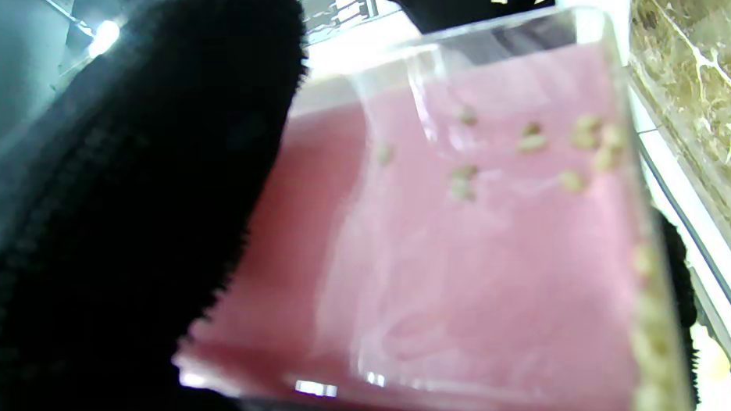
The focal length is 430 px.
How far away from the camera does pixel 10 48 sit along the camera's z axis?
1.973 m

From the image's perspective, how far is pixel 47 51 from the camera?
2080mm

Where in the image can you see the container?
(477, 248)

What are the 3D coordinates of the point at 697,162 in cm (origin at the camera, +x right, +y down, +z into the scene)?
(34.4, -4.4, 44.8)

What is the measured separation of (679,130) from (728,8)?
0.182 metres

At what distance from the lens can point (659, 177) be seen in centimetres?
51.8

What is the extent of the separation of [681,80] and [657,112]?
94 mm

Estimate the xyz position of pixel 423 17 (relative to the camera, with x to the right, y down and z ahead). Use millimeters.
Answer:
(37, -120, 279)

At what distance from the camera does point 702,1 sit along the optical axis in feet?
1.098

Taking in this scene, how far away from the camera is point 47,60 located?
2080mm

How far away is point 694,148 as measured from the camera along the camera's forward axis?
445mm

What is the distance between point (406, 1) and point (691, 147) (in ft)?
1.201

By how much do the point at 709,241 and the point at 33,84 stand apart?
258.0cm

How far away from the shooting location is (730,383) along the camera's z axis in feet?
1.336

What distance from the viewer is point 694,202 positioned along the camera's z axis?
501 mm
